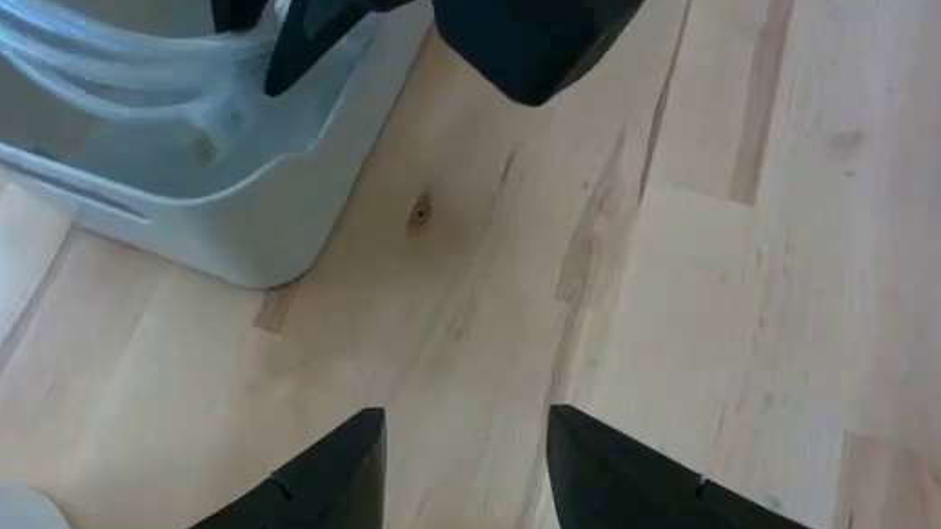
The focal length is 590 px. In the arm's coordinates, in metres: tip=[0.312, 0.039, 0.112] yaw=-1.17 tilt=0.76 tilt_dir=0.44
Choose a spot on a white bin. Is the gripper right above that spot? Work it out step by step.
White bin: pixel (237, 220)
Going straight down, the gripper lands at: (450, 502)
Error right in the picture ≈ -0.063 m
Error up in the picture ≈ 0.074 m
Picture right, in the arm's axes = (cos(yaw), sin(yaw)) = (cos(-1.17), sin(-1.17)) = (0.390, -0.921)
Picture up, in the arm's axes = (-sin(yaw), cos(yaw)) = (0.921, 0.390)
Move = error right × picture right + error up × picture up = -0.063 × (0.390, -0.921) + 0.074 × (0.921, 0.390) = (0.044, 0.087) m
Target = tip + move = (0.312, 0.039) + (0.044, 0.087) = (0.356, 0.126) m
Distance to move = √(0.044² + 0.087²) = 0.097 m
Lined up (within 0.02 m)? 0.097 ≥ 0.02, so no
